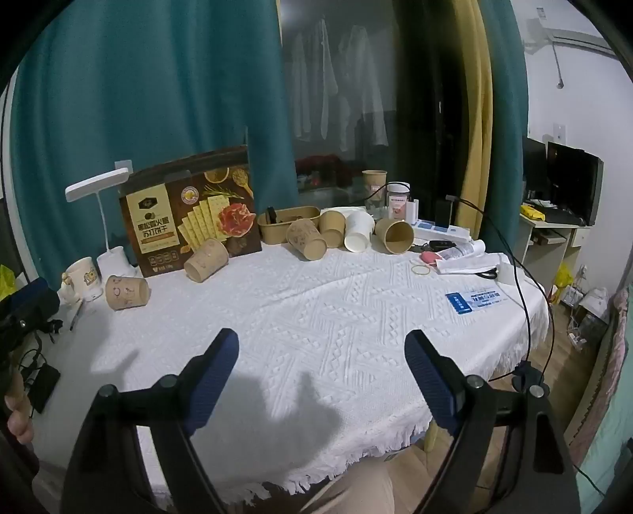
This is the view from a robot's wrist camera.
<question>Pick the farther one: the plain brown paper cup at x=209, y=257 or the jar.</question>
<answer>The jar.</answer>
<question>is the white cup at x=359, y=223 thinner than 0.04 metres across
Answer yes or no.</question>
<answer>No.</answer>
<question>What's the z-distance of the tan tray from the camera?</question>
<answer>0.61 metres.</answer>
<question>Depth estimate for the white cup at x=359, y=223, please.</question>
<answer>0.55 metres.</answer>
